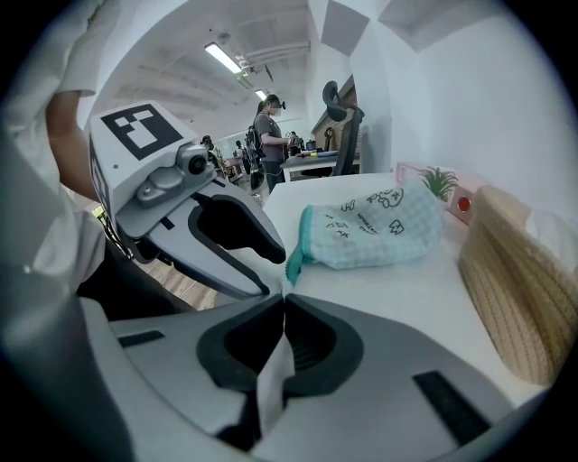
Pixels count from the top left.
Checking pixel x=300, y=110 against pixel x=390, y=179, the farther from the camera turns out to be pixel x=300, y=110.
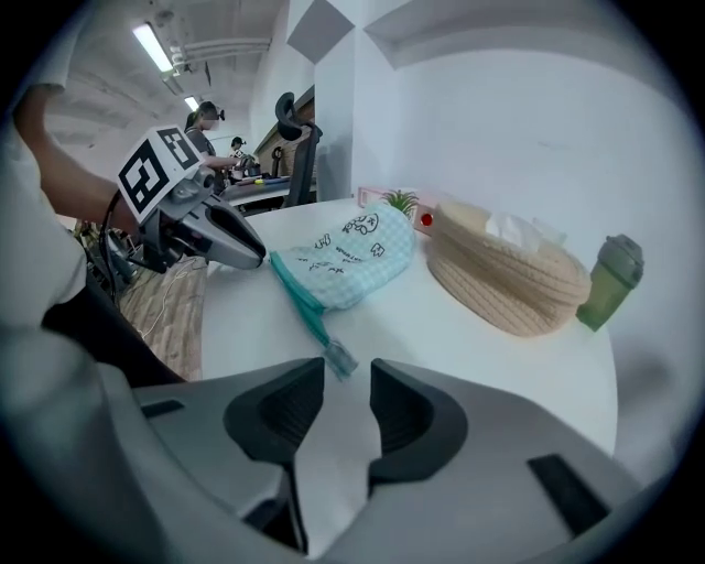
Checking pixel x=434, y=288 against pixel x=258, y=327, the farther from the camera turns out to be pixel x=434, y=288.
